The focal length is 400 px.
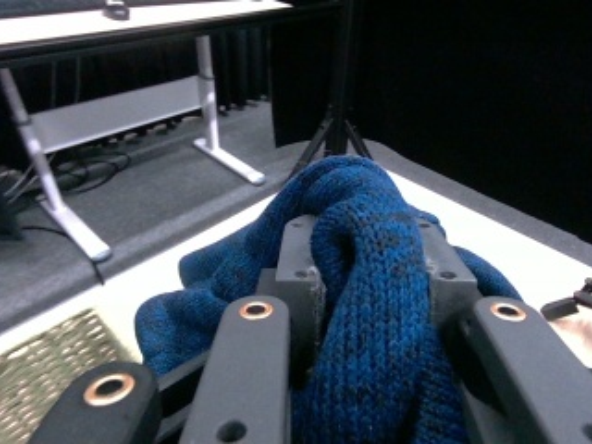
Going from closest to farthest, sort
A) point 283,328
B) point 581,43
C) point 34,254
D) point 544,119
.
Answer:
1. point 283,328
2. point 581,43
3. point 544,119
4. point 34,254

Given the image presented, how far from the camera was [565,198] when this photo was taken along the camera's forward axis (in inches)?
54.87

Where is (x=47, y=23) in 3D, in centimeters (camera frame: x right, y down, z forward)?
(-64.9, -52.1, 108.8)

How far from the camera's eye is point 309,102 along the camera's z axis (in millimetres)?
1749

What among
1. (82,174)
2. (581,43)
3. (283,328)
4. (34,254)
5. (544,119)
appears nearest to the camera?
(283,328)

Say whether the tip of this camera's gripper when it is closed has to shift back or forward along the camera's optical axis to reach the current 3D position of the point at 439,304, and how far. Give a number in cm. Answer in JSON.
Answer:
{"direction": "back", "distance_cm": 3.3}

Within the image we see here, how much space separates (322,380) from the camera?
7.0 cm

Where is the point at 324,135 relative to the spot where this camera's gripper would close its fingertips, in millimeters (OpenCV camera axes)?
(111, -385, 1647)

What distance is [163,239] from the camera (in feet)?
5.114

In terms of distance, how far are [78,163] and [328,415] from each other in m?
2.157

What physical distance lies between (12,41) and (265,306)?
1.136 metres

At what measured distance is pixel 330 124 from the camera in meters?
1.749

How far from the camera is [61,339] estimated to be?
13.34 inches

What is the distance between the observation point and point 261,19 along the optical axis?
4.311ft

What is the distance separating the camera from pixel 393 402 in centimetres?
6.8

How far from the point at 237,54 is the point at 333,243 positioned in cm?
248.0

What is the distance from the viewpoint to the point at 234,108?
254.4 centimetres

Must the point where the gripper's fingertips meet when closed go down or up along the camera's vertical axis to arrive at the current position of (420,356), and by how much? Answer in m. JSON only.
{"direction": "down", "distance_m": 0.017}

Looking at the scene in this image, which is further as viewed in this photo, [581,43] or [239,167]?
[239,167]

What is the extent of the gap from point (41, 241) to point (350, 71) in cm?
133.7

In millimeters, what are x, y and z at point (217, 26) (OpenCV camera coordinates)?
(-234, -586, 1220)

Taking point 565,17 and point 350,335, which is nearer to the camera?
point 350,335

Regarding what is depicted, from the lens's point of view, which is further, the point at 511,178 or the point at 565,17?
the point at 511,178

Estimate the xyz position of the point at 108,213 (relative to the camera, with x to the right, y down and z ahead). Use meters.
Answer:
(-0.757, -0.034, 1.675)

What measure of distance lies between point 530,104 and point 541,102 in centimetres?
3.7

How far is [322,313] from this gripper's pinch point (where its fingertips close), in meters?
0.033

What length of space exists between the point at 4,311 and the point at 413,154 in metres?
1.639
